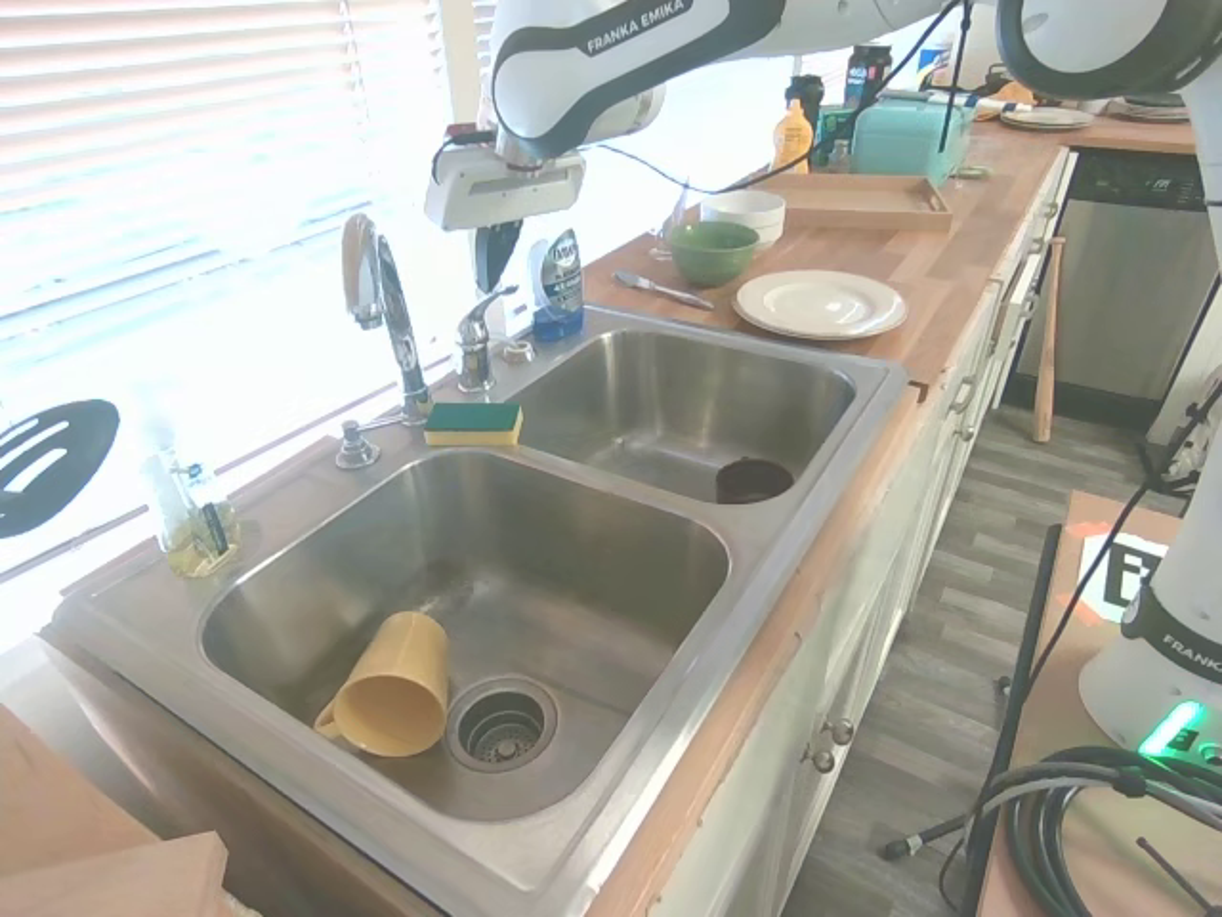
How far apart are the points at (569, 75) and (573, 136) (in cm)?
4.7
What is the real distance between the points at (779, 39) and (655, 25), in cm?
9.1
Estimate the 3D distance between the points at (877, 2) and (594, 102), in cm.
21.4
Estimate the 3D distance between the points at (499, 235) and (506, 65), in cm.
24.5
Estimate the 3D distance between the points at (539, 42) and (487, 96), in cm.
15.7
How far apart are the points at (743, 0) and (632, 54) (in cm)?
8.9
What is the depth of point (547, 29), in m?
0.598
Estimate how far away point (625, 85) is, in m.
0.584
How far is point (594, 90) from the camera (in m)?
0.593
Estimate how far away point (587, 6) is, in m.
0.670
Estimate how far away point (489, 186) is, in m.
0.781
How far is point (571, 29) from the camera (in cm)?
58.6
